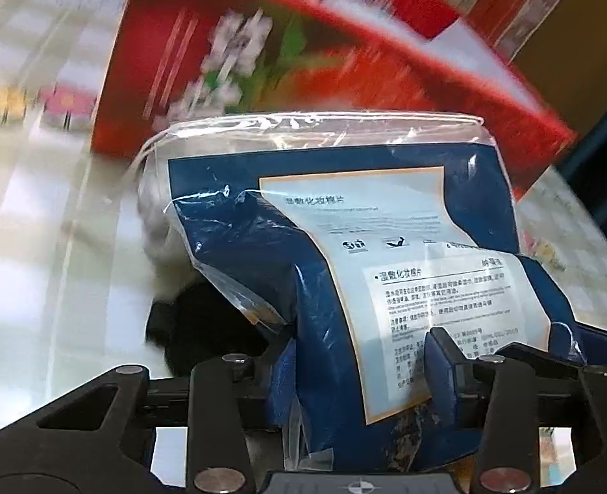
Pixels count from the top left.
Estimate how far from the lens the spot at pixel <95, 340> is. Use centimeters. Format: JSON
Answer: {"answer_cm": 19.3}
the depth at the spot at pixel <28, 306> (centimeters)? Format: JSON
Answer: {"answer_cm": 18.6}
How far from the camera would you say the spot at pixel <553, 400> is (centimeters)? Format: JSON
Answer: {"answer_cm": 8.2}
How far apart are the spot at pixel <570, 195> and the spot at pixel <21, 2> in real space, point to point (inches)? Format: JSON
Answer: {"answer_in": 27.3}
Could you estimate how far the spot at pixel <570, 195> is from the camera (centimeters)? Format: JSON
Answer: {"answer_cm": 59.8}
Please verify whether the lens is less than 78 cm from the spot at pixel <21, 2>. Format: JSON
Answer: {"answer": true}
